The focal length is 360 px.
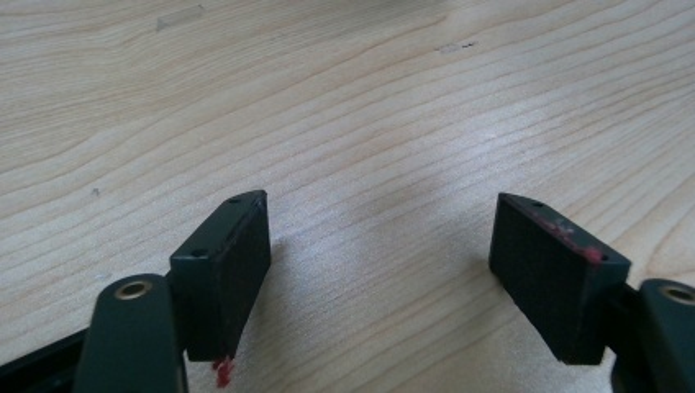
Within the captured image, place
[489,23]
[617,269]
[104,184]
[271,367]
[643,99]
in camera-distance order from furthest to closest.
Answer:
1. [489,23]
2. [643,99]
3. [104,184]
4. [271,367]
5. [617,269]

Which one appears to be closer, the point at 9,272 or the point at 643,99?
the point at 9,272

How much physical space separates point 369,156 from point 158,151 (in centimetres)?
7.6

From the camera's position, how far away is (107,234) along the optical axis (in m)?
0.11

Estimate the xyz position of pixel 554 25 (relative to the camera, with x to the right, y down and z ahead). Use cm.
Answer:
(9.6, -7.9, 16.3)

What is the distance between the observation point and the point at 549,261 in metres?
0.07

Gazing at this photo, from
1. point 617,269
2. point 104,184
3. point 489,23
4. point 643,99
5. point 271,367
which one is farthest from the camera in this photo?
point 489,23

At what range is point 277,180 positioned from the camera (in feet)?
0.40

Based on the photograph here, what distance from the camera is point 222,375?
0.299ft

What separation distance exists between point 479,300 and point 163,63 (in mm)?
152

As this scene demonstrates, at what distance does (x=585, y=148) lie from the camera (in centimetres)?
12.9

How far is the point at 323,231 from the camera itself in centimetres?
11.3

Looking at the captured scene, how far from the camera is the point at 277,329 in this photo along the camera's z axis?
9.9cm

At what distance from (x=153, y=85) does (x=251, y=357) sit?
0.11 m

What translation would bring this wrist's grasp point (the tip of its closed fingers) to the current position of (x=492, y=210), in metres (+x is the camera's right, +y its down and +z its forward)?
(0.038, -0.003, 0.004)

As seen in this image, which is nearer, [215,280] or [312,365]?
[215,280]

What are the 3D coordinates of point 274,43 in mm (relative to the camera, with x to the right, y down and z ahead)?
(-32, -67, 156)

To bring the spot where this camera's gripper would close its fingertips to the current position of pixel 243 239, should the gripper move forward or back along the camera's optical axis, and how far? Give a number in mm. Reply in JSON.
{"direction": "back", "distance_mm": 38}

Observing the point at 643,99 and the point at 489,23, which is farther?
the point at 489,23

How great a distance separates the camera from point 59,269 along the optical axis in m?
0.11

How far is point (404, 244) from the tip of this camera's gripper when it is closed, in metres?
0.01

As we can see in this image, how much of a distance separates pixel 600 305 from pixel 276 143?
0.345ft

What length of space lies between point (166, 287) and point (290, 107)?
0.09 m

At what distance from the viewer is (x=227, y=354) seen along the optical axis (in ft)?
0.22

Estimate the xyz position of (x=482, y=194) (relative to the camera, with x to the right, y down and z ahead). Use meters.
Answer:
(0.046, -0.001, 0.120)

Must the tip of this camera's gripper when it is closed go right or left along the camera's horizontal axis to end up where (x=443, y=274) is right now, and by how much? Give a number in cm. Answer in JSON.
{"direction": "right", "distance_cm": 1.9}

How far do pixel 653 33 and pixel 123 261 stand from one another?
0.23 metres
